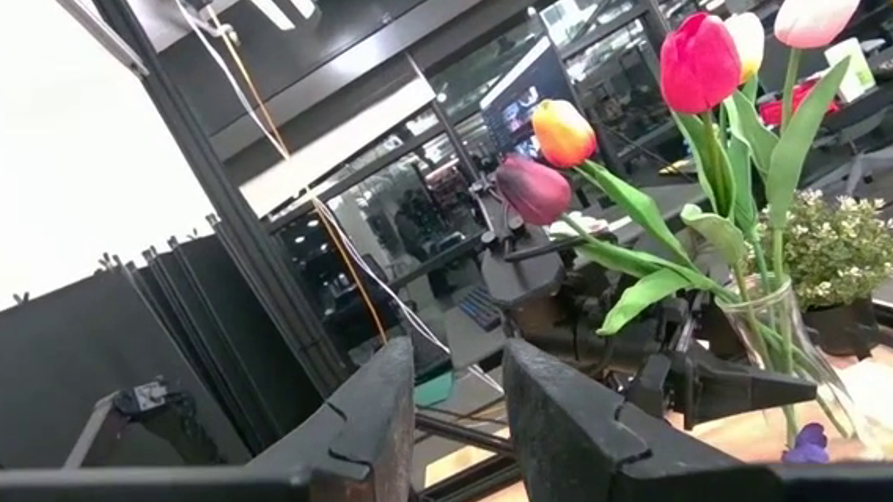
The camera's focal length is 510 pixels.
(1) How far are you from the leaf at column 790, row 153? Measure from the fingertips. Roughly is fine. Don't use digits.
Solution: Three hundred eight millimetres
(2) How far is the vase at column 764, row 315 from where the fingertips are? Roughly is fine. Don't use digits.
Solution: Three hundred thirteen millimetres
